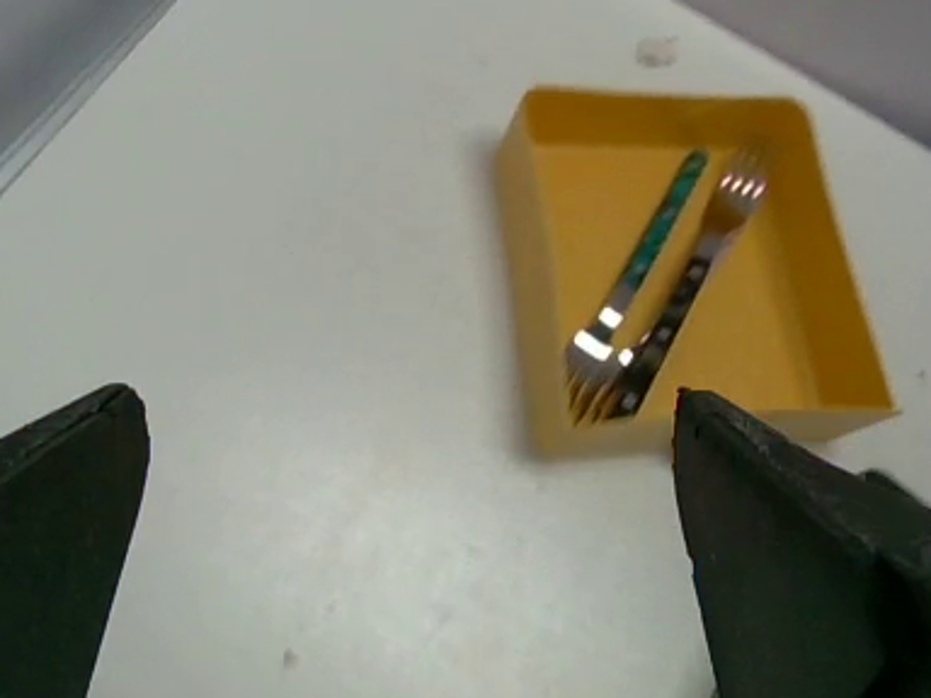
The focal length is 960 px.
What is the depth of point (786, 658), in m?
0.100
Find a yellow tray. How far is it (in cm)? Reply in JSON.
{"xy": [532, 231], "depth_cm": 50.8}
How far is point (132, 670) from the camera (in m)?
0.425
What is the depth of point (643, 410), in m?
0.527
